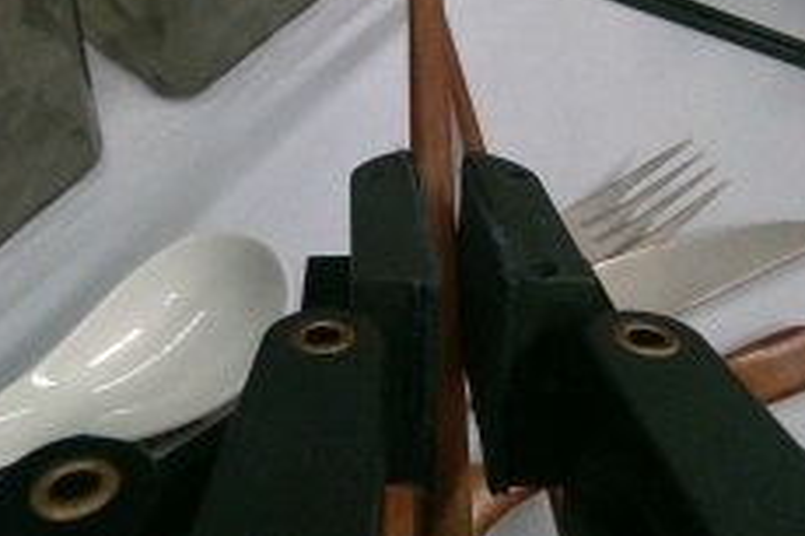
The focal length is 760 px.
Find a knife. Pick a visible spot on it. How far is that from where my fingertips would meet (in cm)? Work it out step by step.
Where the fingertips would meet: pixel (436, 218), depth: about 11.4 cm
Knife: pixel (684, 271), depth: about 21.3 cm
Forward = object depth - fingertip depth = 21.3 - 11.4 = 9.9 cm
Right of the fingertips: about 7.8 cm
Down from the fingertips: about 2.1 cm
Total distance = sqrt(forward^2 + right^2 + down^2) = sqrt(9.9^2 + 7.8^2 + 2.1^2) = 12.8 cm
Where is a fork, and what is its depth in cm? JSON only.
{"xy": [610, 218], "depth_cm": 23.0}
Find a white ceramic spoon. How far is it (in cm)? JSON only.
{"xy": [145, 369], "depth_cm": 17.4}
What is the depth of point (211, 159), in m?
0.221
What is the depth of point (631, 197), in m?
0.236
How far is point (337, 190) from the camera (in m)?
0.221
